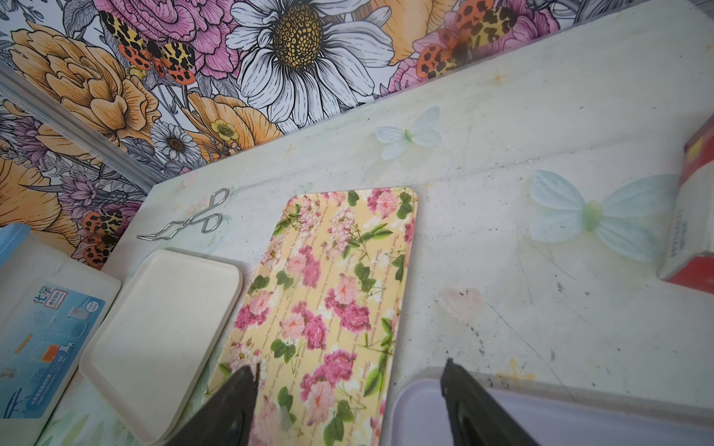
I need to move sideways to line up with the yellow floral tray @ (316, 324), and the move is 1.6 in left.
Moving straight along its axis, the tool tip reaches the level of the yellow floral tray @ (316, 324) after 6.0 in.
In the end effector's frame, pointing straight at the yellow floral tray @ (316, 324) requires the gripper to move down.
